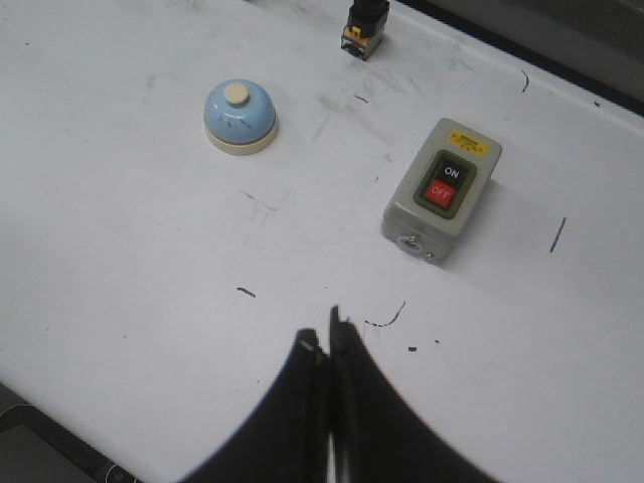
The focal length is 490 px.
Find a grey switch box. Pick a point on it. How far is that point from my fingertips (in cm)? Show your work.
Where the fingertips would meet: at (331, 365), depth ≈ 11.7 cm
Grey switch box: at (437, 195), depth ≈ 35.9 cm
Ahead = object depth - fingertip depth = 35.9 - 11.7 = 24.2 cm
Right of the fingertips ≈ 8.3 cm
Down from the fingertips ≈ -5.7 cm
Distance = √(ahead² + right² + down²) = √(24.2² + 8.3² + (-5.7)²) = 26.2 cm
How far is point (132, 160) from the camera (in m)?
0.412
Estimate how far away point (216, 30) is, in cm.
48.1
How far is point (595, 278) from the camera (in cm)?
40.1
